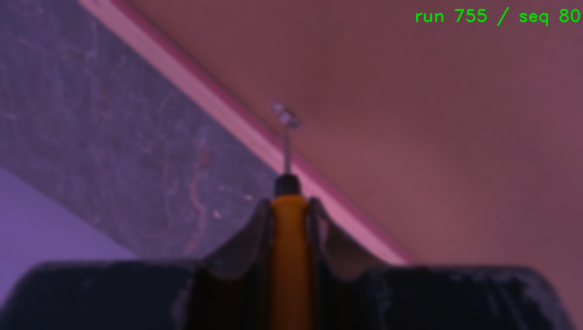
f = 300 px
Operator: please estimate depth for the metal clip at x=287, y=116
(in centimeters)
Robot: 17.9 cm
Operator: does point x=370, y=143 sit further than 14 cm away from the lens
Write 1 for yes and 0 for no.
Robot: 1
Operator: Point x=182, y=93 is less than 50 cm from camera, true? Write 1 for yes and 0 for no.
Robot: 1
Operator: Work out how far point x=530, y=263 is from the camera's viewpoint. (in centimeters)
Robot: 20.2 cm
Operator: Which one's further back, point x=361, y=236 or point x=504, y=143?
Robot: point x=361, y=236
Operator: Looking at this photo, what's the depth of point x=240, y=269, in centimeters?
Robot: 6.5 cm
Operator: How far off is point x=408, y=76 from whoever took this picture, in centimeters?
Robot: 14.9 cm
